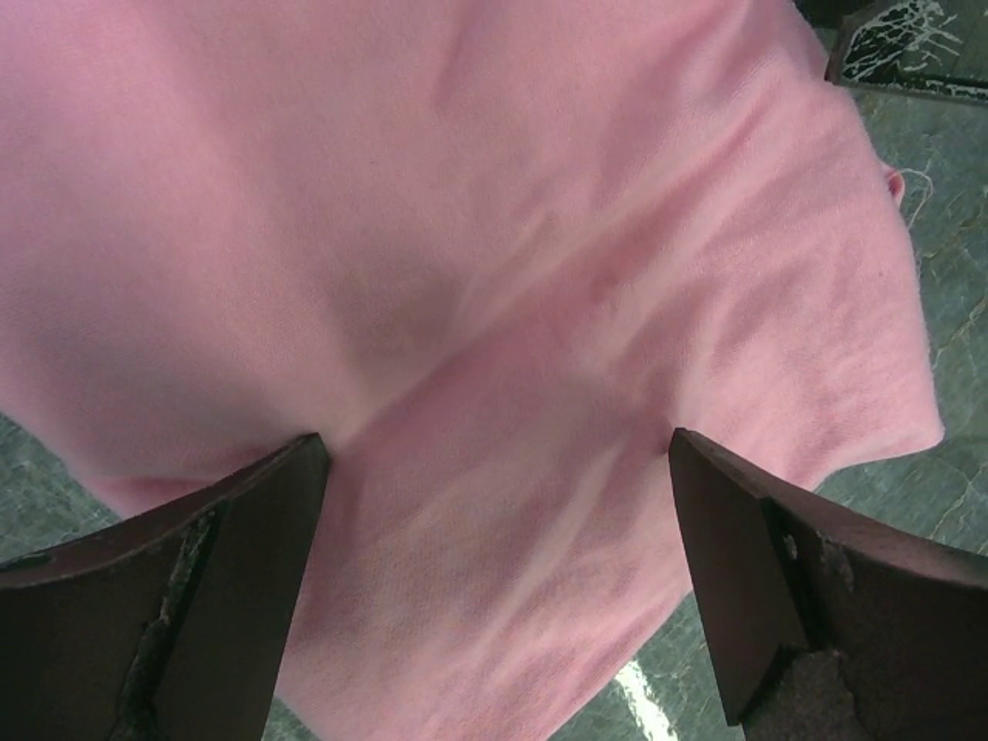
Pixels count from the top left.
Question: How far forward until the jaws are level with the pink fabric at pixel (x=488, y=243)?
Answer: 23 millimeters.

